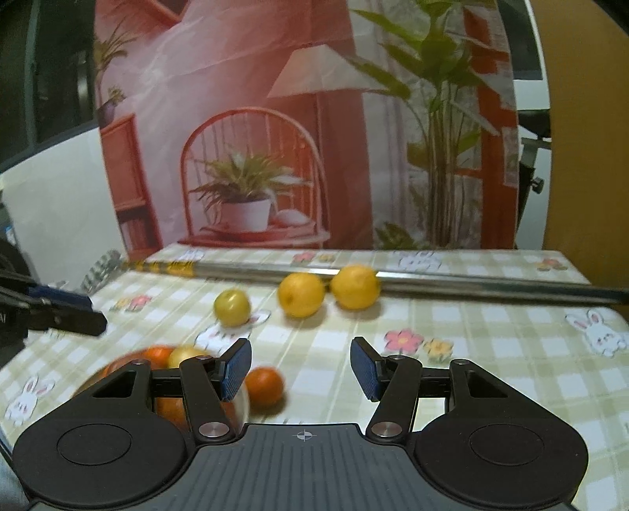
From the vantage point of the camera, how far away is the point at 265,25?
0.530 m

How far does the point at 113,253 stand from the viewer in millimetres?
670

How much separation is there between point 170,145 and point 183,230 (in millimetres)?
270

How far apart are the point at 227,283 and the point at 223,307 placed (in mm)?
132

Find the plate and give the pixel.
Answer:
[241,408]

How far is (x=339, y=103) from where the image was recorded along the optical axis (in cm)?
60.0

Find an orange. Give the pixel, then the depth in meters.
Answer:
(264,386), 0.235 meters

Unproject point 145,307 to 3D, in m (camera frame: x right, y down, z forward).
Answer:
(-0.255, 0.052, 0.429)

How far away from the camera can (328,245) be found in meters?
0.783

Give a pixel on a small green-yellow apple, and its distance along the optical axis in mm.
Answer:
(231,307), 344 mm

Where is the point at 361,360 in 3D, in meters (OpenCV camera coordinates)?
(0.024, 0.035, 0.116)

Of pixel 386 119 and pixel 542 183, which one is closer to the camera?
pixel 386 119

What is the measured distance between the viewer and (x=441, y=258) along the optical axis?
0.475 metres

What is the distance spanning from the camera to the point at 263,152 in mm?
696

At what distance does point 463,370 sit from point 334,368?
0.208 meters

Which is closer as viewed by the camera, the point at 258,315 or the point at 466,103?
the point at 258,315

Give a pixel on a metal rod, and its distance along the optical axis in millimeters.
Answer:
(472, 283), 338 millimeters

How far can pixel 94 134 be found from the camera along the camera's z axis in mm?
1035

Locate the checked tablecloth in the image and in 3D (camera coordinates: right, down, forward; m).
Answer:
(491,346), at (0.203, 0.076, 0.263)

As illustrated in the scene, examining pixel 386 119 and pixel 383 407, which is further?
pixel 386 119

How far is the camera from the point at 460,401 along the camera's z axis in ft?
0.208

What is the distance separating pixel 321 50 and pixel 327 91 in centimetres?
11.1
